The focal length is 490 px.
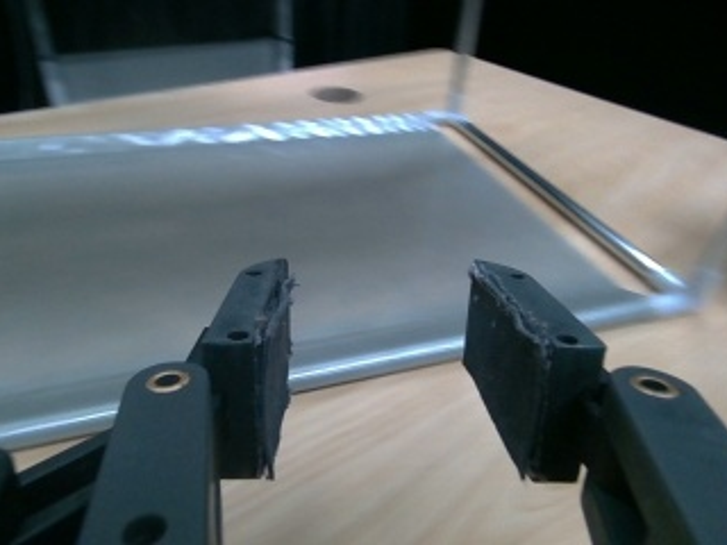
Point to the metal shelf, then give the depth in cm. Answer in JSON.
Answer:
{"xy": [191, 228], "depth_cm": 28.6}

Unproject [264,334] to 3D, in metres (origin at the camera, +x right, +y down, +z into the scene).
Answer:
(-0.016, 0.010, 0.077)

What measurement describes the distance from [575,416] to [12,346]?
222mm

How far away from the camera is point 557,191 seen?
35.9cm

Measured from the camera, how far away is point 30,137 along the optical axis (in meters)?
0.364

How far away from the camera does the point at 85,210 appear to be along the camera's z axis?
290mm

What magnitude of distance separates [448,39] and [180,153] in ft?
4.143

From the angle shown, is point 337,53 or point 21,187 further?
point 337,53

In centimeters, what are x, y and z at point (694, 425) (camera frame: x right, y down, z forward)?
(4.1, 1.9, 6.3)

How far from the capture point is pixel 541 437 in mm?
78

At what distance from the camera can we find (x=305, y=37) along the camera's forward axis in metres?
2.085

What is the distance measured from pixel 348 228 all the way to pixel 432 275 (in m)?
0.063

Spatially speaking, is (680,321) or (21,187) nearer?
(680,321)

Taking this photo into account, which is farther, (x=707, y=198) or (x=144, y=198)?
(x=707, y=198)

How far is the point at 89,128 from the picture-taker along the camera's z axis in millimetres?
385

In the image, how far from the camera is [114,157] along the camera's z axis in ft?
1.142

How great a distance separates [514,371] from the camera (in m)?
0.084

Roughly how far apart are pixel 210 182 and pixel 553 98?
391 mm
